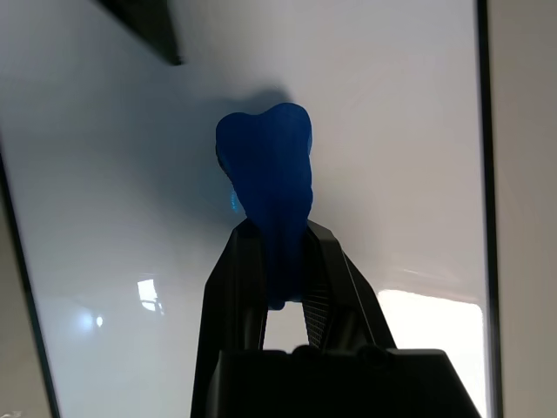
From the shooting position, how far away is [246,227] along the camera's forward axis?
4.66 inches

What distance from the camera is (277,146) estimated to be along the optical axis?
126 mm

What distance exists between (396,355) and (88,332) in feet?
0.54

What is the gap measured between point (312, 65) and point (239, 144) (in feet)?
0.20

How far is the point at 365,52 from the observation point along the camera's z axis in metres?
0.16

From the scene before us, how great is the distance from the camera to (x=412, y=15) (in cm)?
15.8

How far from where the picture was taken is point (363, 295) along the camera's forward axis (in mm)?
96

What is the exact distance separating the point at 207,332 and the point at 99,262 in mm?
113

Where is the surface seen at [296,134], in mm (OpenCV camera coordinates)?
(8, -27, 127)

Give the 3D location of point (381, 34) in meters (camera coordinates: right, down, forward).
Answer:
(0.050, -0.081, 0.158)

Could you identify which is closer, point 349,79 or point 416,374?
point 416,374

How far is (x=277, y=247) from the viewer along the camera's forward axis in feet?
0.40

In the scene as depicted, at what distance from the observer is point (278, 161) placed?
12.6cm

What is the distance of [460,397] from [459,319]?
159mm

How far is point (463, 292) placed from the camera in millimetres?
194

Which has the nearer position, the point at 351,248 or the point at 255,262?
the point at 255,262

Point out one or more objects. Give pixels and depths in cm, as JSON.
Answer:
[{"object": "soft-looking bright blue eraser", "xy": [269, 165], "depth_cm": 12.6}]

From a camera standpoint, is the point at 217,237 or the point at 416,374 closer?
the point at 416,374
